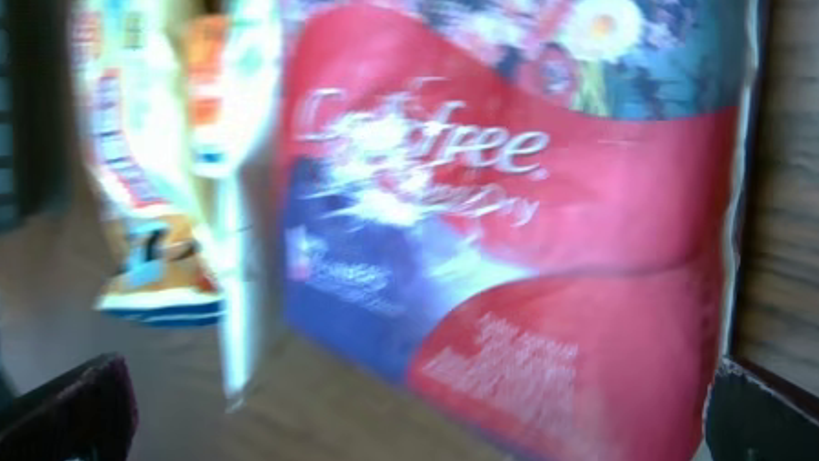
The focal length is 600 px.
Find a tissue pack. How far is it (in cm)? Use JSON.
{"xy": [512, 189], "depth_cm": 12.3}
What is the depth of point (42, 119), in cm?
49.5
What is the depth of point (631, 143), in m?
0.107
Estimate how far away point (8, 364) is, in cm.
72.2
